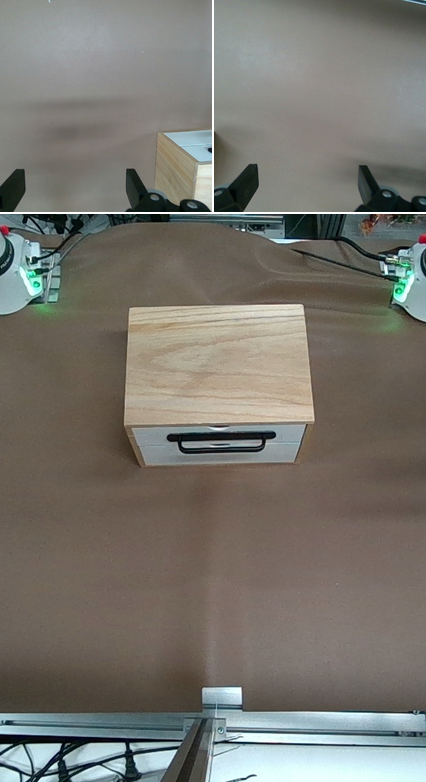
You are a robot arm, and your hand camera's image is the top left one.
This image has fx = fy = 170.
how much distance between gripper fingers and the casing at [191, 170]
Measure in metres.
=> 0.365
